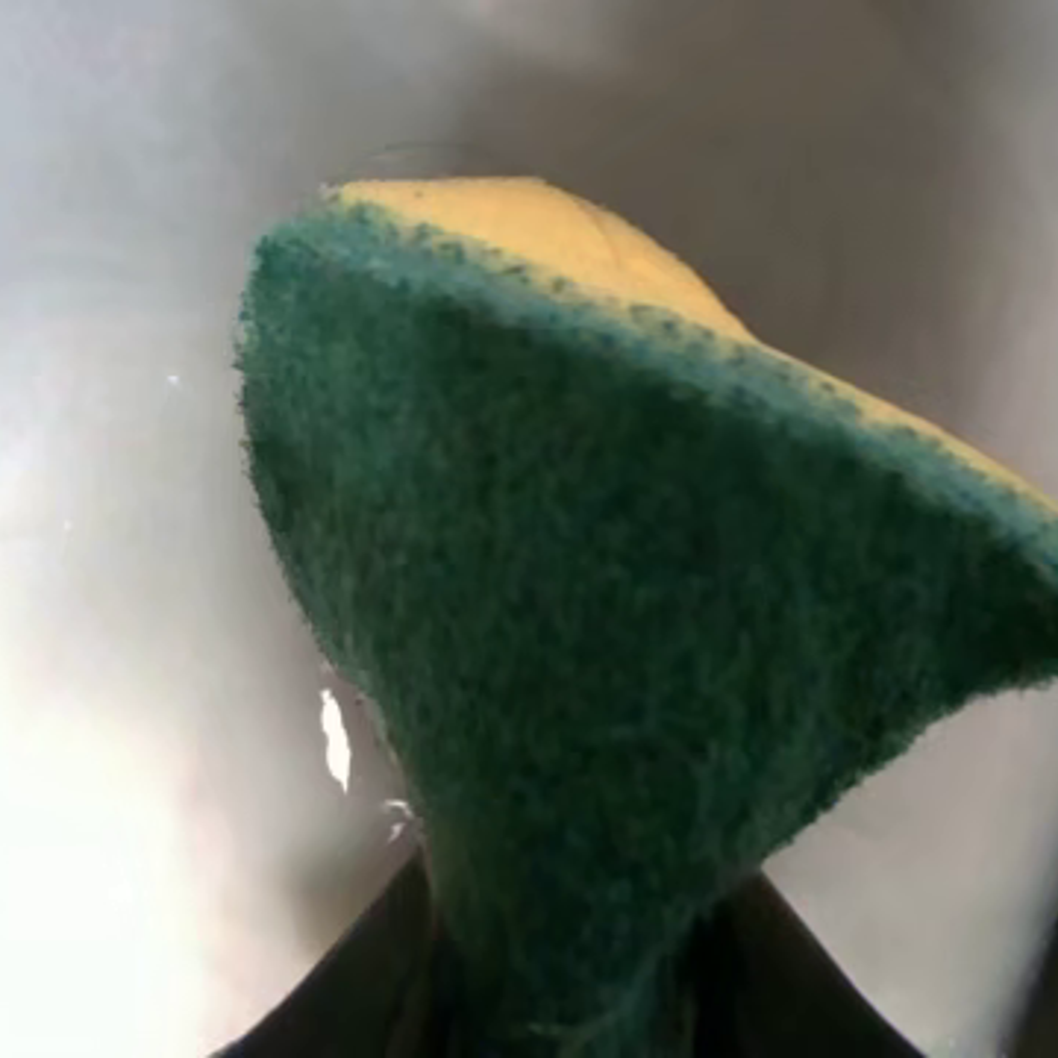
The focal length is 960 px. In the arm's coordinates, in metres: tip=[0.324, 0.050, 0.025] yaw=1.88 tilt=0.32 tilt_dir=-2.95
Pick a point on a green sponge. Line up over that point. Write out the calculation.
Green sponge: at (668, 574)
Spot straight below the gripper: (570, 867)
Gap right in the image ≈ 0.005 m
Gap up in the image ≈ 0.035 m
Image right, in the arm's axes = (cos(yaw), sin(yaw)) = (cos(1.88), sin(1.88)) = (-0.304, 0.953)
Image up, in the arm's axes = (-sin(yaw), cos(yaw)) = (-0.953, -0.304)
Move = gap right · image right + gap up · image up = 0.005 · (-0.304, 0.953) + 0.035 · (-0.953, -0.304) = (-0.035, -0.006) m
New position = tip + move = (0.324, 0.050) + (-0.035, -0.006) = (0.289, 0.044) m
Distance to move = √((-0.035)² + (-0.006)²) = 0.036 m
Lined up before the move (within 0.02 m)? 0.036 ≥ 0.02, so no
